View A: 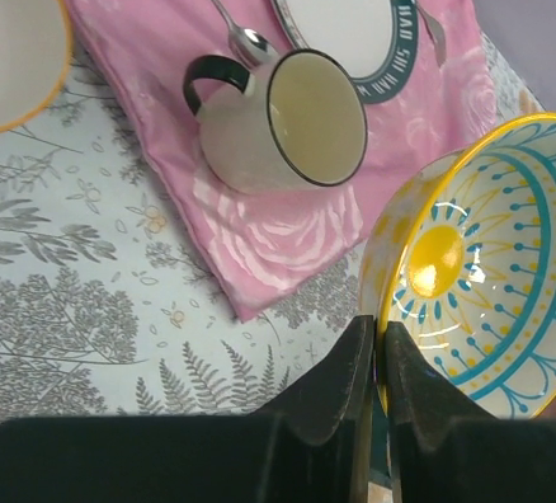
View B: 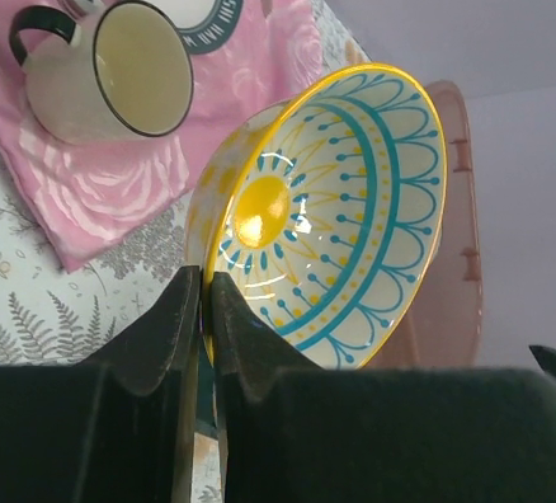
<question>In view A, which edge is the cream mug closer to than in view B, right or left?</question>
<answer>right</answer>
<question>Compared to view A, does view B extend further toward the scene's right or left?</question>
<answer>right</answer>
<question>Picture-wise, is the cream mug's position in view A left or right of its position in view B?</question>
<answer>right</answer>
